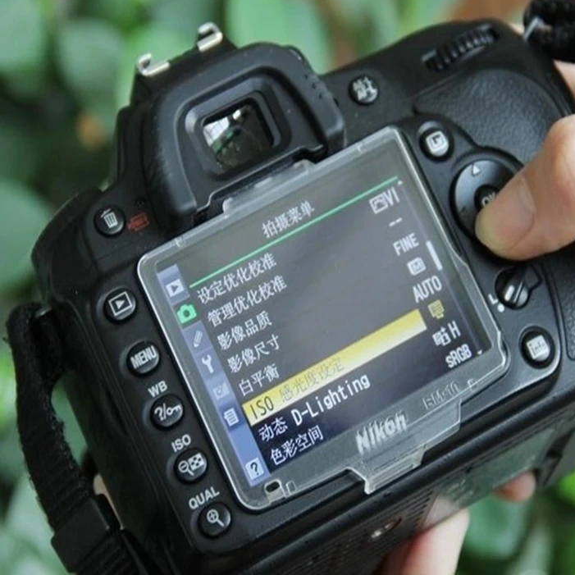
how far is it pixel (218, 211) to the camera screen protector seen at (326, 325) 3.2 cm
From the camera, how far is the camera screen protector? 39.5 cm
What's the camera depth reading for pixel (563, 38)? 42.8 cm
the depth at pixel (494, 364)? 39.9 cm
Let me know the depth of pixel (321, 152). 40.0 cm
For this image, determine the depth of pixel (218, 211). 39.6 cm
